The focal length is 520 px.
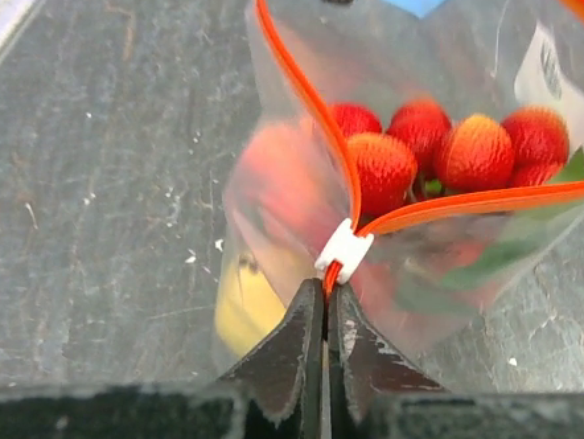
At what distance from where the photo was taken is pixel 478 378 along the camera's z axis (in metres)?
0.315

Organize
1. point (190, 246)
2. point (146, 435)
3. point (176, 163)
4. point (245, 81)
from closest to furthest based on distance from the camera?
point (146, 435) → point (190, 246) → point (176, 163) → point (245, 81)

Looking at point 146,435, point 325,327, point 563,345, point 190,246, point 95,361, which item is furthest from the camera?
point 190,246

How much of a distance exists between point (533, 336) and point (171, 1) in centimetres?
52.7

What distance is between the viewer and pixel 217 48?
54.5cm

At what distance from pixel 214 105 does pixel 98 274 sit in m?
0.189

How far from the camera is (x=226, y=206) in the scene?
16.99 inches

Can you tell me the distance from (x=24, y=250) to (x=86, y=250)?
61mm

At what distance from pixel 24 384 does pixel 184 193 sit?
18.8 cm

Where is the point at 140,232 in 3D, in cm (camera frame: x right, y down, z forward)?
(-12.5, 1.1, 44.2)

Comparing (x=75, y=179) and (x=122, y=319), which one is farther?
(x=75, y=179)

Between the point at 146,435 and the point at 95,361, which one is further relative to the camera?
the point at 95,361

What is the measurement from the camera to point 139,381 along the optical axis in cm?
37.6

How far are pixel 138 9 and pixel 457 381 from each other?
538 millimetres

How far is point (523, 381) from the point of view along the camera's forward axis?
30.7 centimetres

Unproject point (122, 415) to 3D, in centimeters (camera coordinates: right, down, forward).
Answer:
(-1.1, 1.2, 3.3)

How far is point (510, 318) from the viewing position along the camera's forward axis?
329 mm

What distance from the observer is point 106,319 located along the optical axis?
40.6cm

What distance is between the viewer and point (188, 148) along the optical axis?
18.88 inches

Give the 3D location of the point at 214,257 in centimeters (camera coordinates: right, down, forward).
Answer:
(-6.0, 2.9, 41.1)

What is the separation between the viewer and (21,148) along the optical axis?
21.02 inches

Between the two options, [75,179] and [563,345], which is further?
[75,179]

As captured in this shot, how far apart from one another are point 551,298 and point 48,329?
1.223 feet
